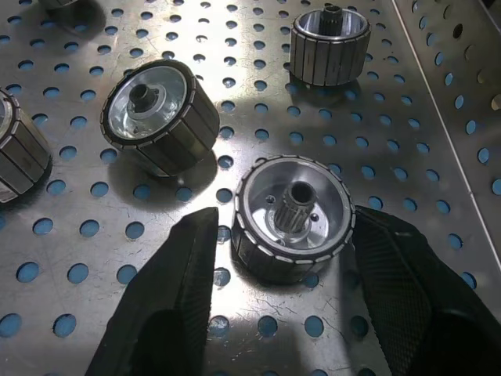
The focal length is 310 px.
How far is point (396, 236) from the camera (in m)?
0.083
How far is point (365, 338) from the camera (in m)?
0.096
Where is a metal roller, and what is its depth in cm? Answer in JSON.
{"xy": [293, 220], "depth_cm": 9.7}
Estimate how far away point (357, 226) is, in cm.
10.4
